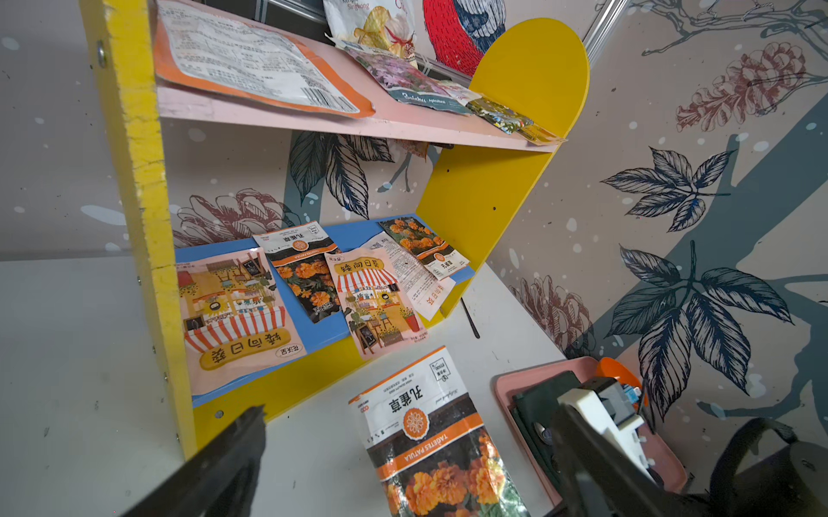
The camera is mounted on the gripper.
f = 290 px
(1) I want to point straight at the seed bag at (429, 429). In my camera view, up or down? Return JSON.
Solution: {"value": "down"}
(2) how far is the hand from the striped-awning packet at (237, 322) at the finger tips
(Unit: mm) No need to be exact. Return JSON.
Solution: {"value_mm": 306}
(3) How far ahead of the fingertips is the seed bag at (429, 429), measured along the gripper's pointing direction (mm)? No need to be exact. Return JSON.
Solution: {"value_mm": 98}
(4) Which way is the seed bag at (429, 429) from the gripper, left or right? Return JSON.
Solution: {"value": "right"}
